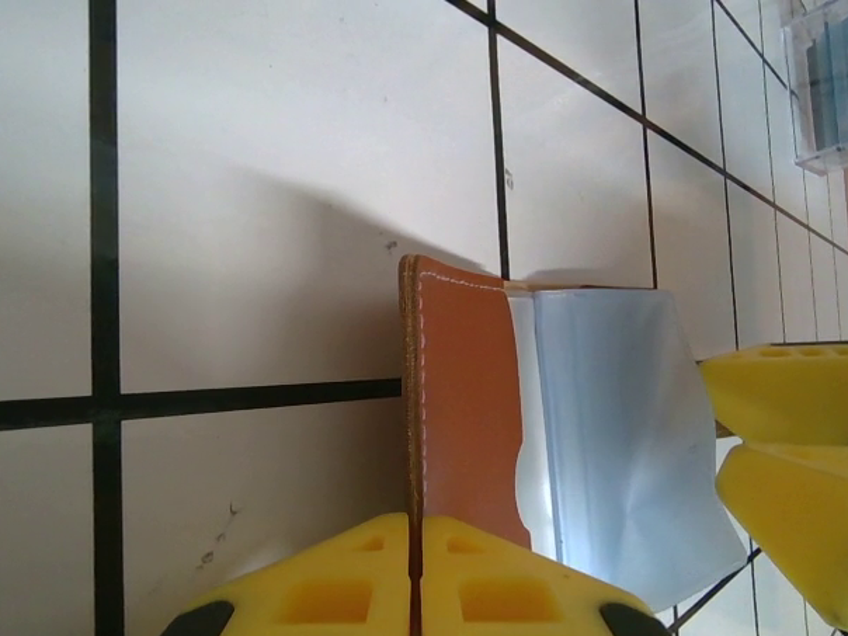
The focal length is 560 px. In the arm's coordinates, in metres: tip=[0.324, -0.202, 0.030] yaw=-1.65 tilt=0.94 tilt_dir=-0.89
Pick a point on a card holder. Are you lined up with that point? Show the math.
Card holder: pixel (461, 379)
Going straight down, the gripper lands at: (340, 525)
Error right in the picture ≈ 0.023 m
Error up in the picture ≈ 0.029 m
Picture right, in the arm's axes = (cos(yaw), sin(yaw)) = (cos(-1.65), sin(-1.65)) = (-0.079, -0.997)
Picture up, in the arm's axes = (-sin(yaw), cos(yaw)) = (0.997, -0.079)
Move = error right · picture right + error up · picture up = 0.023 · (-0.079, -0.997) + 0.029 · (0.997, -0.079) = (0.027, -0.025) m
Goal = tip + move = (0.324, -0.202) + (0.027, -0.025) = (0.351, -0.227) m
Length of the move = √(0.027² + (-0.025)²) = 0.037 m
Lined up (within 0.02 m)? 0.037 ≥ 0.02, so no
